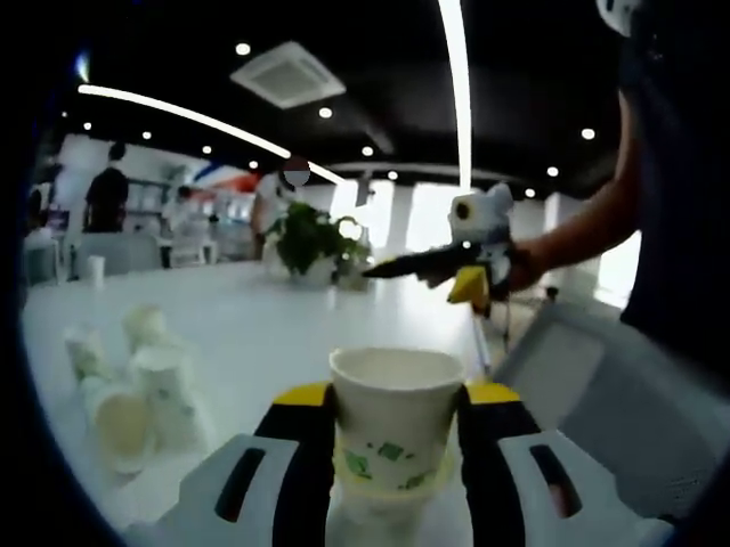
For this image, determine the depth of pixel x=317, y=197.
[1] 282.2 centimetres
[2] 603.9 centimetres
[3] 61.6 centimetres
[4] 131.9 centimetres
2
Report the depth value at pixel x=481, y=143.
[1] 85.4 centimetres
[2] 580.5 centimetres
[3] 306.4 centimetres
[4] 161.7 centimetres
3
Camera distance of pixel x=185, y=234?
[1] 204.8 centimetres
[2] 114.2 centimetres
1
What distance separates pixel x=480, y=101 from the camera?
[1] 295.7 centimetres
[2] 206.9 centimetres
2
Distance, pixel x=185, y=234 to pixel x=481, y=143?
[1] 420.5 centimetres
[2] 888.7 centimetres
1
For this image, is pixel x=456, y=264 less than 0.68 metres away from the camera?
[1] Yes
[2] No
1
